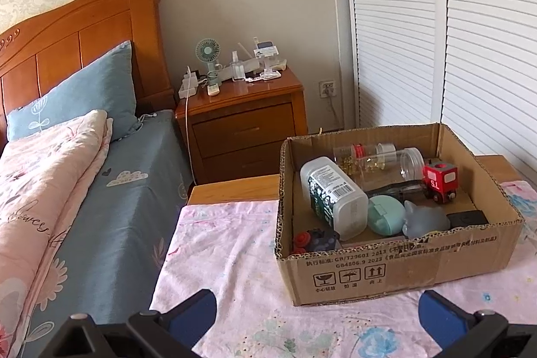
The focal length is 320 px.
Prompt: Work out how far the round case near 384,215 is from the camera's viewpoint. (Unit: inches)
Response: 14.3 inches

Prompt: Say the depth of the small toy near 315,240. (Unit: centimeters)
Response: 33.2 centimeters

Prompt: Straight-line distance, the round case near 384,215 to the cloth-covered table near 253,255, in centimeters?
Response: 16.7 centimeters

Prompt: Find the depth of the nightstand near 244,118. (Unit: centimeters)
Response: 112.1 centimeters

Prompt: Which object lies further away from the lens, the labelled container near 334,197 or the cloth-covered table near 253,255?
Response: the cloth-covered table

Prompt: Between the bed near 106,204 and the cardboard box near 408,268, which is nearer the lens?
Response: the cardboard box

